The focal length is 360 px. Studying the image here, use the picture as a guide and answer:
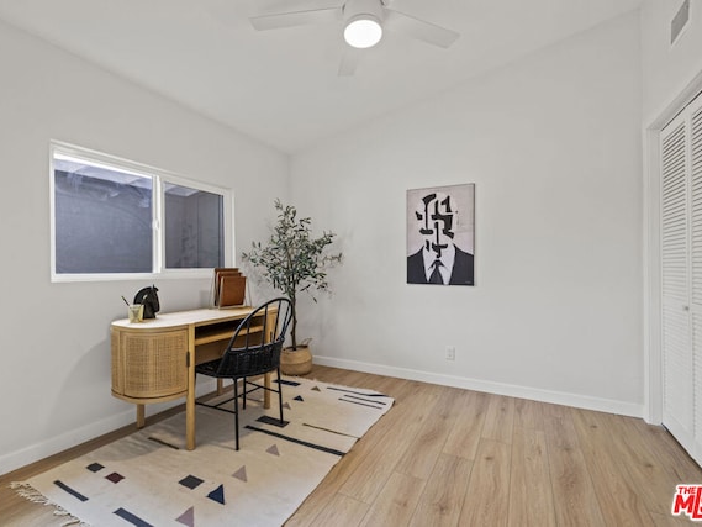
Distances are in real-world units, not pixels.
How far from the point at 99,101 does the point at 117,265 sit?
1.10m

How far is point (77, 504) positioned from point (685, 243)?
357 cm

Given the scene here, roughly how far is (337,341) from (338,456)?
1.83 meters

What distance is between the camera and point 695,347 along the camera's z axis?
2121 millimetres

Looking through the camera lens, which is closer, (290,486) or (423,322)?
(290,486)

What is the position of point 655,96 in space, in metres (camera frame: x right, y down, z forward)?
(2.00, -1.10, 2.44)

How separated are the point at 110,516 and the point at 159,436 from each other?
754 mm

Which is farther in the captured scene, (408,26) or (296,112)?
(296,112)

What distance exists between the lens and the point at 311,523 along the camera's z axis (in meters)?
1.58

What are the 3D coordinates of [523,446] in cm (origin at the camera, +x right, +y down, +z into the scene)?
(109, 115, 230)

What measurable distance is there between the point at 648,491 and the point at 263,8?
3334 millimetres

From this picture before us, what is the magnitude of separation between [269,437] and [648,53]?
12.0 ft

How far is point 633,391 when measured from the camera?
109 inches

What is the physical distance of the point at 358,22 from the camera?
1.96 metres

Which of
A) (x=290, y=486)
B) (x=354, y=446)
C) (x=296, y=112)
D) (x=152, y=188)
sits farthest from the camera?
(x=296, y=112)

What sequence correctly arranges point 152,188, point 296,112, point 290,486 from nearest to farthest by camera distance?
1. point 290,486
2. point 152,188
3. point 296,112

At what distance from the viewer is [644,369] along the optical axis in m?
2.69

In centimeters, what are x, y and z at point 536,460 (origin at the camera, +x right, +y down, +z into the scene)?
(108, 115, 213)

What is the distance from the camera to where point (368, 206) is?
3.74m

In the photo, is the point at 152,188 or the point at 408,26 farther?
the point at 152,188

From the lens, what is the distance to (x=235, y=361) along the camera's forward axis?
7.30 feet

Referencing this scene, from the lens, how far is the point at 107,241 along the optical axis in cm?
247

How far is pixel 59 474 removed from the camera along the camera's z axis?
1864mm
